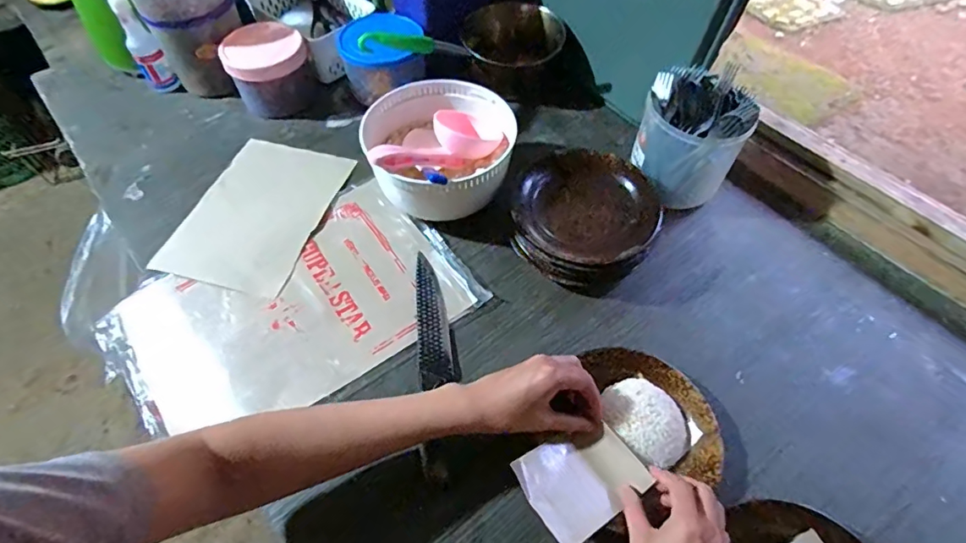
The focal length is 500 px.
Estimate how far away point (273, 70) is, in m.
0.778
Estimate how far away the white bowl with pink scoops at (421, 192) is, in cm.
70.6
